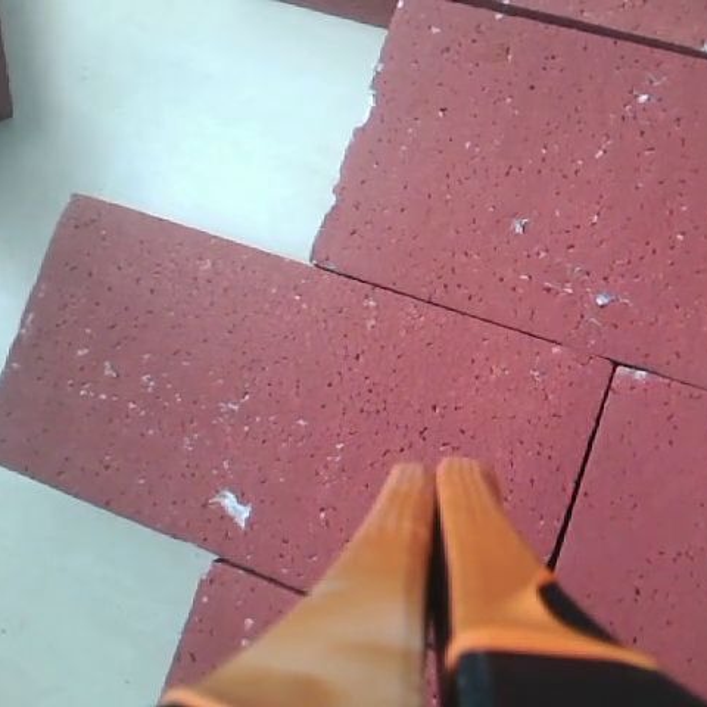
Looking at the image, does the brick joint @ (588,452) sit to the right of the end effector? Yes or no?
yes
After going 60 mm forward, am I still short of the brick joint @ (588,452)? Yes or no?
yes
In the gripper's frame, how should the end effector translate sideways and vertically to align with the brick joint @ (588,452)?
55 mm to the right, then 64 mm down
